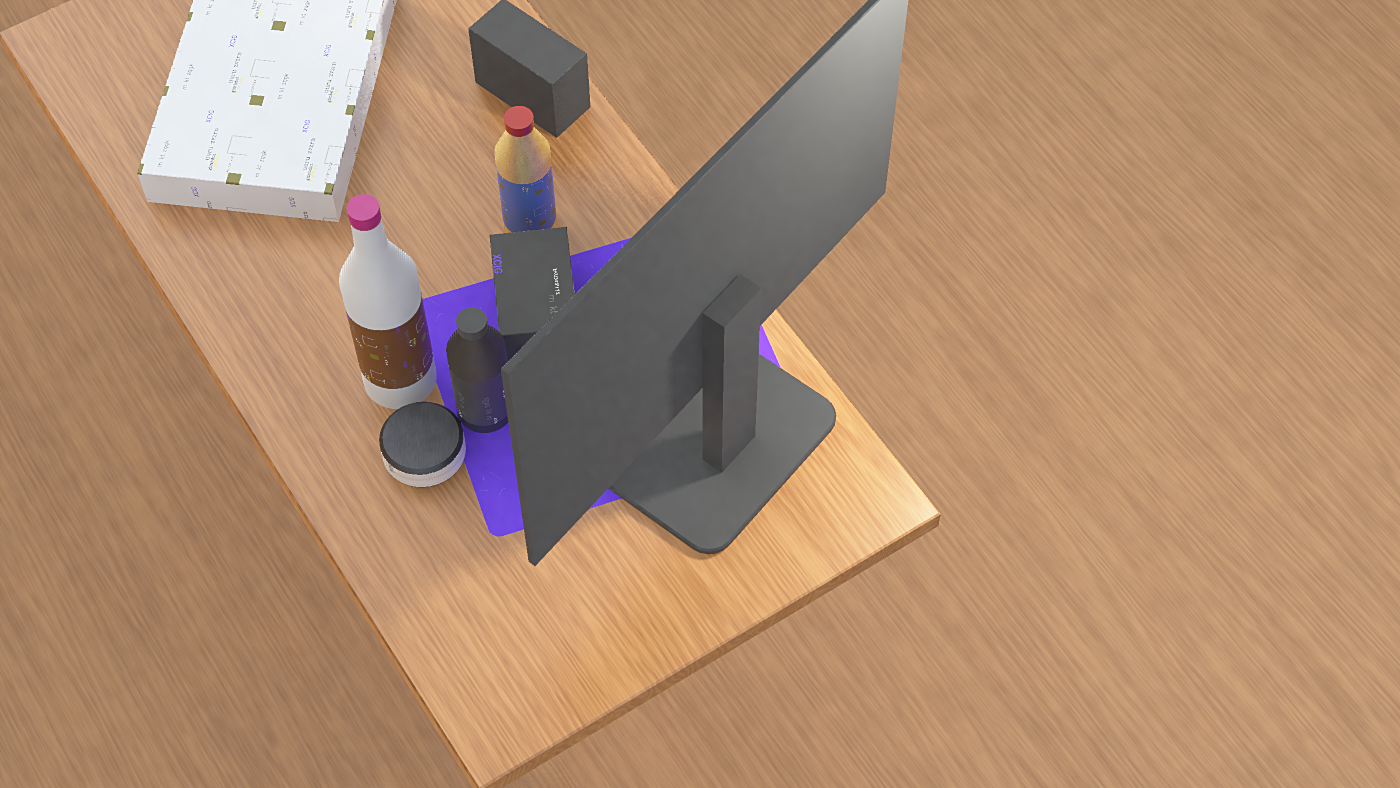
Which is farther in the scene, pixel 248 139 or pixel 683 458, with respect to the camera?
pixel 248 139

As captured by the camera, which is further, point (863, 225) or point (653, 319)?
point (863, 225)

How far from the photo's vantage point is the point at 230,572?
299.1 cm

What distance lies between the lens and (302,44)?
2.49 meters

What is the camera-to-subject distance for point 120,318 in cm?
320.2

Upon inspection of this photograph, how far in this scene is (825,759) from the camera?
2.85m

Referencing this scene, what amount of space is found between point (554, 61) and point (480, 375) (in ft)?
1.37

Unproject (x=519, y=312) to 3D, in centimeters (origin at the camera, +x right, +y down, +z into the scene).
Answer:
(-18.5, -8.3, 228.2)

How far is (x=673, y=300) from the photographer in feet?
6.42

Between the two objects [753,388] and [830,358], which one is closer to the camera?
[753,388]

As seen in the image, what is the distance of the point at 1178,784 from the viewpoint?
2835 millimetres

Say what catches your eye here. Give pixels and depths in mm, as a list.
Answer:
- can [422, 444]: 2240 mm
- monitor [707, 316]: 2028 mm

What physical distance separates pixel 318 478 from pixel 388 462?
0.266ft

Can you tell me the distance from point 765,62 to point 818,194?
137.8cm

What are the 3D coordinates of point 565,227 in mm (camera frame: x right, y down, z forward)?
(-141, -175, 2338)

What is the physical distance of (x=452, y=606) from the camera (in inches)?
86.07

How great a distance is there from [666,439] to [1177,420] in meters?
1.10

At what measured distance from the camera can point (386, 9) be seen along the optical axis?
254.2 centimetres
